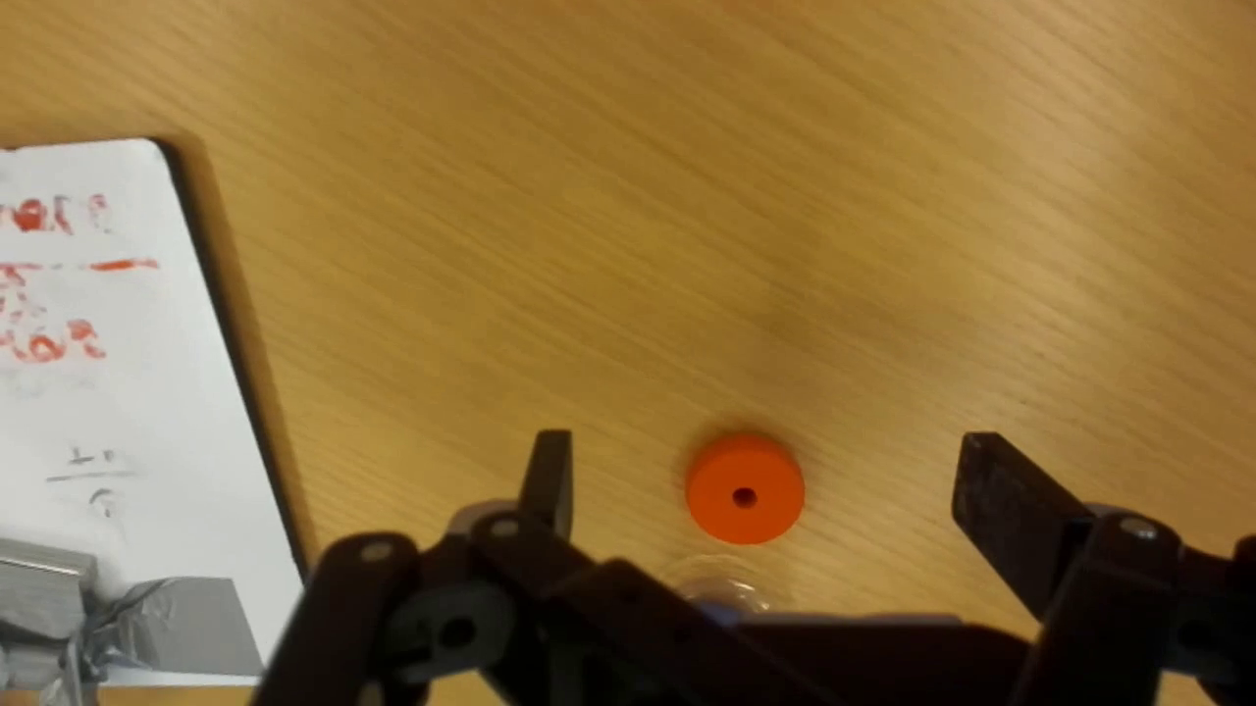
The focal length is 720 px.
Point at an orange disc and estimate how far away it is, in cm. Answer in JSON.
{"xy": [743, 486], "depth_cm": 22.8}
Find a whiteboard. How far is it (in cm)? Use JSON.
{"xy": [132, 469], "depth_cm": 24.0}
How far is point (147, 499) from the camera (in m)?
0.244
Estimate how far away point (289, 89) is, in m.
0.196
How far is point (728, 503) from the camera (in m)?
0.226
